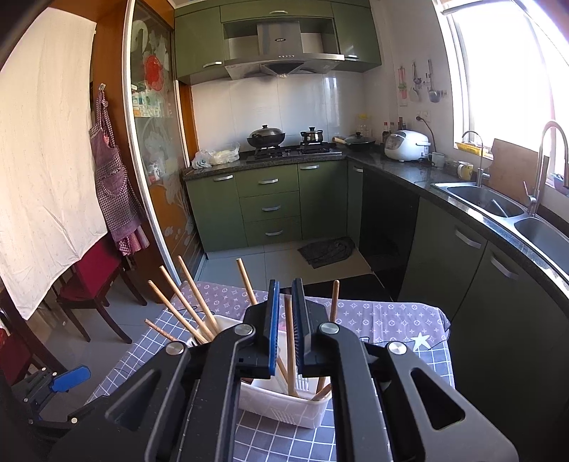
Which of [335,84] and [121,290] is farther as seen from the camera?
[335,84]

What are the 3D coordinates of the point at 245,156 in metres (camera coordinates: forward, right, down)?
(1.811, -0.322, -0.684)

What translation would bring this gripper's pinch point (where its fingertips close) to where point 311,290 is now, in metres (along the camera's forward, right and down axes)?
(1.325, 0.195, 0.344)

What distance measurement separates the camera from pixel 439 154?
43.30 inches

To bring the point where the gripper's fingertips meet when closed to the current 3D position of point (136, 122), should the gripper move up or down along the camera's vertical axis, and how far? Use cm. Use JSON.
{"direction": "up", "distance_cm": 65.5}

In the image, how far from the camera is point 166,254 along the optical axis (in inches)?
45.92

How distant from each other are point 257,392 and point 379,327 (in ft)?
0.928

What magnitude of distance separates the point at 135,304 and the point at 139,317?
17.9 cm

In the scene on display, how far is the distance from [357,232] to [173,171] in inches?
57.59

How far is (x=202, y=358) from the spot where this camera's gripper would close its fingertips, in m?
0.069

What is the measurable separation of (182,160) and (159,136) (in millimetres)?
388

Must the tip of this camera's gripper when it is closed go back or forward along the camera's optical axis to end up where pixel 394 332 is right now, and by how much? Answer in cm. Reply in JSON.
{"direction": "forward", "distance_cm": 19.7}

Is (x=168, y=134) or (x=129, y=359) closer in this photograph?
(x=129, y=359)

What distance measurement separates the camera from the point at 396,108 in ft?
4.679

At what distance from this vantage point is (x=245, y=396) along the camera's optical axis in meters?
0.173

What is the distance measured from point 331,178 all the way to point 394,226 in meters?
0.733

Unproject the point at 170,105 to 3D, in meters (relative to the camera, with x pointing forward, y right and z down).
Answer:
(1.300, -0.855, -0.988)

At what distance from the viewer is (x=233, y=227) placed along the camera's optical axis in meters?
1.768

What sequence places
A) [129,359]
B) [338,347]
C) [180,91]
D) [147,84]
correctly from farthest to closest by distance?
[180,91], [147,84], [129,359], [338,347]

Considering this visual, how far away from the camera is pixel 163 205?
123.5cm

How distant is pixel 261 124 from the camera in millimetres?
1870

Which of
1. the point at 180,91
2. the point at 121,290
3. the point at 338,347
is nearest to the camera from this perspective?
the point at 338,347

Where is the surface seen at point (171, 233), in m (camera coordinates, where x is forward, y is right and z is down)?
(1.315, -0.727, -0.007)

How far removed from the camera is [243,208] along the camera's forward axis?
5.566 feet

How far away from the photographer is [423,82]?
1040 millimetres

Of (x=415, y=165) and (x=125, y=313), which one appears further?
(x=125, y=313)

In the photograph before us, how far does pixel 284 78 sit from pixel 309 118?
47.3cm
